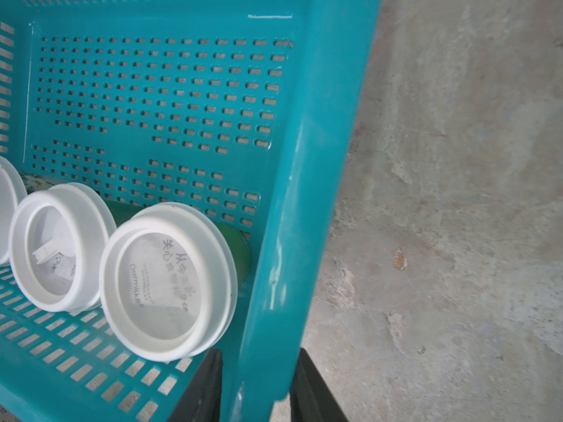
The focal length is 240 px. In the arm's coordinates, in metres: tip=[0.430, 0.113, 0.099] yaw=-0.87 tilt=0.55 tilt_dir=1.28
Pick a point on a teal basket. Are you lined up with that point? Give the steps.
Teal basket: at (194, 103)
Spot straight below the gripper: (257, 356)
Error right in the image ≈ -0.082 m
Error up in the image ≈ 0.140 m
Image right, in the arm's axes = (cos(yaw), sin(yaw)) = (cos(-0.87), sin(-0.87)) = (0.645, -0.764)
Image up, in the arm's axes = (-sin(yaw), cos(yaw)) = (0.764, 0.645)
Move = error right × image right + error up × image up = -0.082 × (0.645, -0.764) + 0.140 × (0.764, 0.645) = (0.054, 0.153) m
Goal = tip + move = (0.430, 0.113) + (0.054, 0.153) = (0.484, 0.266) m
Distance to move = √(0.054² + 0.153²) = 0.162 m
Lined up (within 0.02 m)? 0.162 ≥ 0.02, so no
